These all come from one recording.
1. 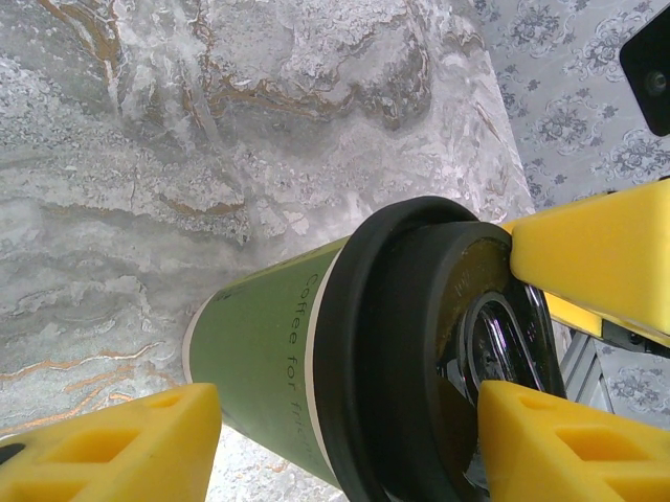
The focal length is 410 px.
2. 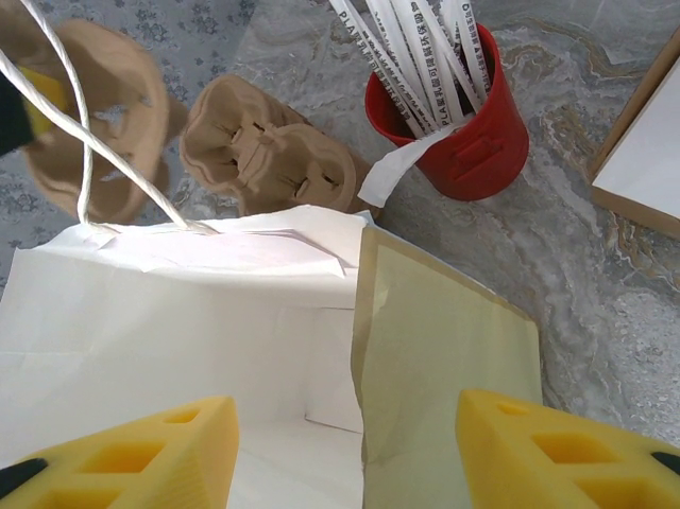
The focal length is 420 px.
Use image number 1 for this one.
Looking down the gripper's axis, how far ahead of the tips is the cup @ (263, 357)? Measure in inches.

0.7 inches

